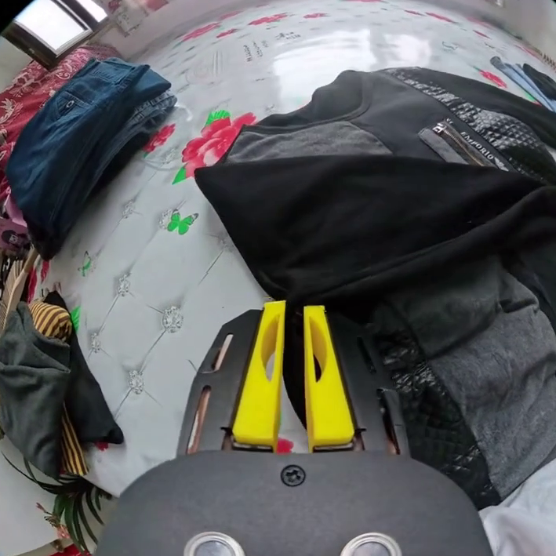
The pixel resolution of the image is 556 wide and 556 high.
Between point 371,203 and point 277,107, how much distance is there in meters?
0.216

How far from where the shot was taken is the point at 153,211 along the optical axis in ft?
0.910

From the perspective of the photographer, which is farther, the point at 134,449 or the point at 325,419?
the point at 134,449

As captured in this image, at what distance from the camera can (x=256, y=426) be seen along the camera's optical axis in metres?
0.058

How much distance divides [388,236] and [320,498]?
0.604ft

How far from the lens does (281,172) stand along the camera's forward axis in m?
0.203

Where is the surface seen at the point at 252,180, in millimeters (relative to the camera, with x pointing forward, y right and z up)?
(208, -26, 96)

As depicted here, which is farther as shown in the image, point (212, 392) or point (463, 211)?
point (463, 211)

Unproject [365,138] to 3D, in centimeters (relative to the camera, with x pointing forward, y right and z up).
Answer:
(20.2, 9.0, 15.3)

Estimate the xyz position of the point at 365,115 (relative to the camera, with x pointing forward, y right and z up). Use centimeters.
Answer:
(21.1, 9.7, 19.5)

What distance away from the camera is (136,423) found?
21.5 centimetres

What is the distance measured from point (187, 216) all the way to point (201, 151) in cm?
10.8

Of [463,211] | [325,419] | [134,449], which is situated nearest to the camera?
[325,419]

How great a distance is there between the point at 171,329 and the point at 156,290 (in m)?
0.053

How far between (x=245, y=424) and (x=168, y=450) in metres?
0.242

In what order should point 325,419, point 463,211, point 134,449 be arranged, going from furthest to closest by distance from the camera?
1. point 134,449
2. point 463,211
3. point 325,419

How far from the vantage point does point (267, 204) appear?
7.85 inches

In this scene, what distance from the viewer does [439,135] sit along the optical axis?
183 millimetres

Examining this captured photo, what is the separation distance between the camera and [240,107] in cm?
28.9

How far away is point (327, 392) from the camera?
0.227ft

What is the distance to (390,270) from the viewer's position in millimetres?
162

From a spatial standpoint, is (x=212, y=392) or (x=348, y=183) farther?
(x=348, y=183)

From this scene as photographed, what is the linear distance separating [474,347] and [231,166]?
286 mm
